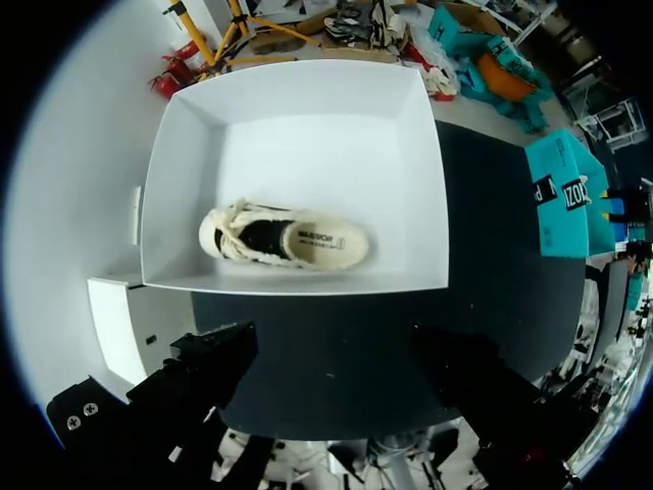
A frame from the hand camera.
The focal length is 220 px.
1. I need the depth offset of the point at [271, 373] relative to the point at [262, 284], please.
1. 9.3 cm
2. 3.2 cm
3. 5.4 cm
1
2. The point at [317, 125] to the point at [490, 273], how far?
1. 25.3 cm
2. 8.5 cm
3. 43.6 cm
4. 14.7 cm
3
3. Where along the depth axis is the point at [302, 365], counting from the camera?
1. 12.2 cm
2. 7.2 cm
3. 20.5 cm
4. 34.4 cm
4
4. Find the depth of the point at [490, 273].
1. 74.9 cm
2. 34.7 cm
2
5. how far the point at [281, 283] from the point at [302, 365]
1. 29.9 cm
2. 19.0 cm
2
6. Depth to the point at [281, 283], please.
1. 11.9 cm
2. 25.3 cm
2
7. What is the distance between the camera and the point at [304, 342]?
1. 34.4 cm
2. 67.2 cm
1
